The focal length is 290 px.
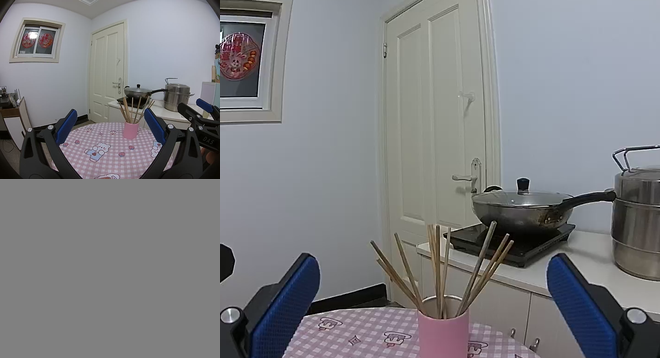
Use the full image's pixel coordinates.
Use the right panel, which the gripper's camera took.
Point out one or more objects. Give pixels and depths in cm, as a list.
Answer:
- counter (595,270): 58.7 cm
- chopsticks (437,265): 47.2 cm
- lidded wok (522,210): 71.1 cm

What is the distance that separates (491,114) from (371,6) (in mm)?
1378

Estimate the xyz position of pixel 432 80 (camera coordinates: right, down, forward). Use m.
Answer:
(-0.038, -0.527, 1.474)

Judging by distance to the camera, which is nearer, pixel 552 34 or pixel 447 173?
pixel 552 34

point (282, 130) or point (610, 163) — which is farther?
point (282, 130)

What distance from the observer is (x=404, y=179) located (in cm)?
171.7

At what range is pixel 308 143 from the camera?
5.239 feet

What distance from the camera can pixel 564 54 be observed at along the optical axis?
923 mm

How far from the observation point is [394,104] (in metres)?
1.748

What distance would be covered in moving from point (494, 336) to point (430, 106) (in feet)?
4.071

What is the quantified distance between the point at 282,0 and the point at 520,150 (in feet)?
5.547

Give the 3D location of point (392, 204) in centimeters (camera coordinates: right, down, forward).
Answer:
(-30.7, 16.8, 183.4)

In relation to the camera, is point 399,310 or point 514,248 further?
point 514,248

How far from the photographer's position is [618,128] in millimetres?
809

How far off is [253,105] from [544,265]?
67.12 inches

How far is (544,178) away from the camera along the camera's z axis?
3.415 feet

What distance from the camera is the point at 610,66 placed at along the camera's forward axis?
798 mm

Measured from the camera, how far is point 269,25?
142.1 centimetres
